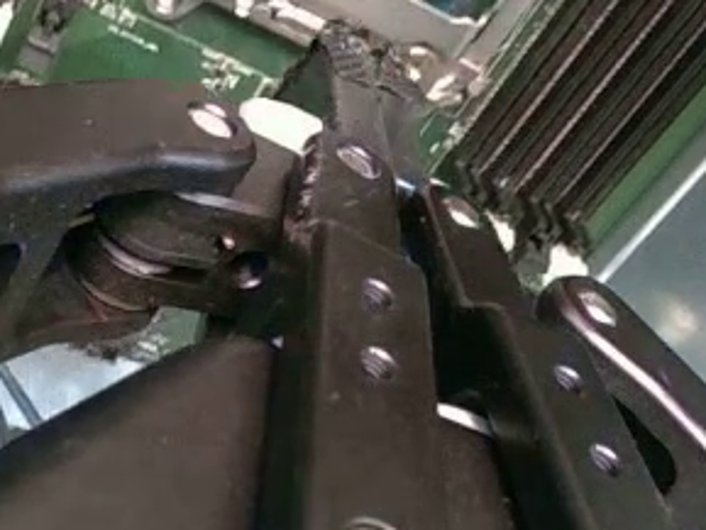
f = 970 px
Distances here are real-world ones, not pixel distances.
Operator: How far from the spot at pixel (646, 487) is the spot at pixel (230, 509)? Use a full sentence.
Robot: The real-world distance between the spot at pixel (230, 509) and the spot at pixel (646, 487) is approximately 1.5 in.
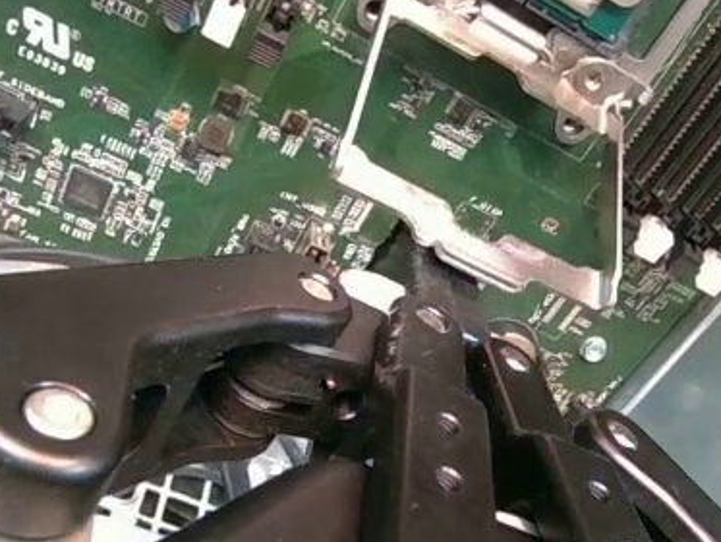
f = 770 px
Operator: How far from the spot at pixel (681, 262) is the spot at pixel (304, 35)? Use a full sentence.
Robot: The real-world distance between the spot at pixel (304, 35) and the spot at pixel (681, 262) is approximately 4.2 in.
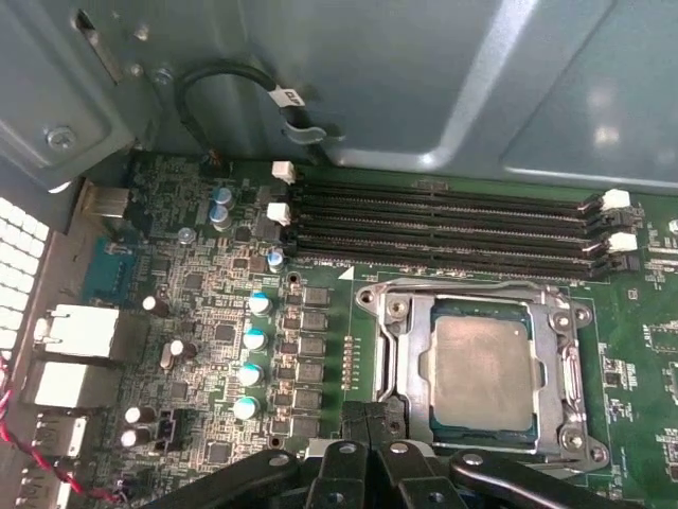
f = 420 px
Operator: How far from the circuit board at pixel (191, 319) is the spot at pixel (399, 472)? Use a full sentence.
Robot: The real-world distance between the spot at pixel (399, 472) and the circuit board at pixel (191, 319) is approximately 4.4 in.
